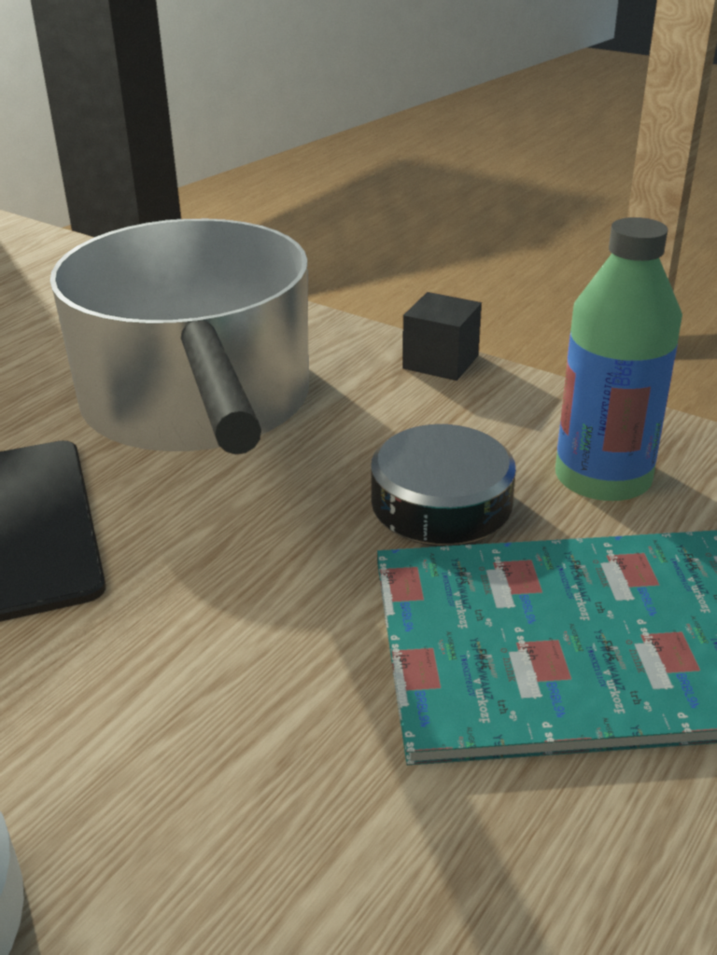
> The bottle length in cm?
I'd put the bottle at 16.8 centimeters.
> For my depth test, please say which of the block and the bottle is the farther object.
The more distant is the block.
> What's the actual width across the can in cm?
Close to 8.2 centimeters.
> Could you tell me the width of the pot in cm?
Looks like 15.9 centimeters.
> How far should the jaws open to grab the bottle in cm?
It's about 5.8 centimeters across.
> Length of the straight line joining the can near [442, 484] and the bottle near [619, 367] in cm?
About 11.8 centimeters, straight-line.
